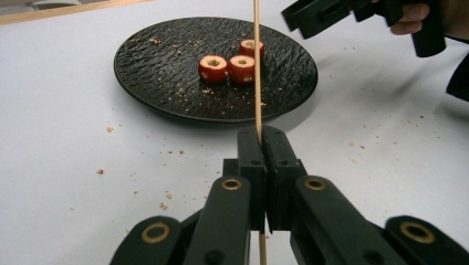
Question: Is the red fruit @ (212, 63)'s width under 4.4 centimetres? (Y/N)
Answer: Y.

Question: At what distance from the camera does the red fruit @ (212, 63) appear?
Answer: That's 24.4 centimetres.

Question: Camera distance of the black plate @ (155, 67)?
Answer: The camera is 24.6 centimetres from the black plate @ (155, 67).

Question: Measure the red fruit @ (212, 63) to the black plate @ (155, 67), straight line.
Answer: Best guess: 6.0 centimetres.

